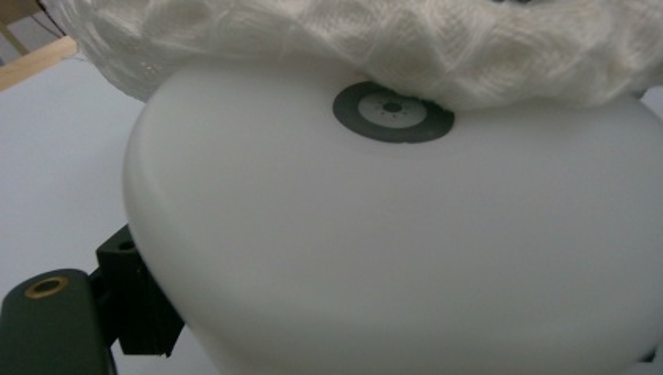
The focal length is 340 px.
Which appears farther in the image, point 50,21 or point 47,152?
point 50,21

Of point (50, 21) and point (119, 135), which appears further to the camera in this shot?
point (50, 21)

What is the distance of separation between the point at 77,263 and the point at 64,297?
15.5cm

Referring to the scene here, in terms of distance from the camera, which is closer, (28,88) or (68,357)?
(68,357)

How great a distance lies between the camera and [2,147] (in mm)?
252

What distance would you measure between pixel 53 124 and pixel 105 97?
1.65 inches

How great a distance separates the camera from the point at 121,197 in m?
0.212

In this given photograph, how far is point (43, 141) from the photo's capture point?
252mm

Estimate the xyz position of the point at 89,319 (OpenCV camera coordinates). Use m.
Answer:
(-0.043, 0.023, 0.060)

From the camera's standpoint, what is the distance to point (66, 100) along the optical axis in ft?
0.918

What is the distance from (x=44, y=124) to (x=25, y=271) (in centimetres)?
13.4

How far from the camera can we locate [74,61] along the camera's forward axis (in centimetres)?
31.7

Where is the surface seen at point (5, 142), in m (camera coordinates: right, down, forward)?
(-0.246, -0.034, 0.255)

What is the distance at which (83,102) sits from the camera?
0.906 feet

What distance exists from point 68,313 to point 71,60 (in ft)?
1.170

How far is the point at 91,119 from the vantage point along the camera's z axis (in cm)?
26.1

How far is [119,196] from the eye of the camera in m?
0.213
